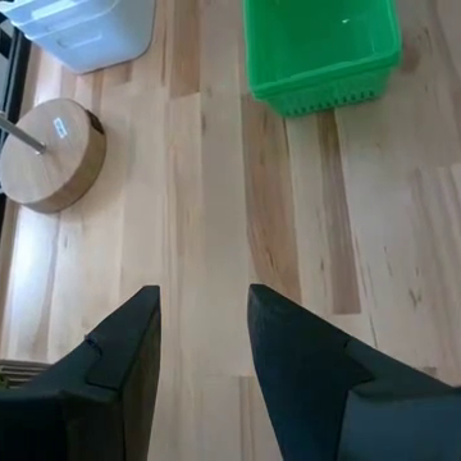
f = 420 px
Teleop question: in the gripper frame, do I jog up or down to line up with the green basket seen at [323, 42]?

Up.

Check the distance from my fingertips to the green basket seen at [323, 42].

38.9 centimetres.

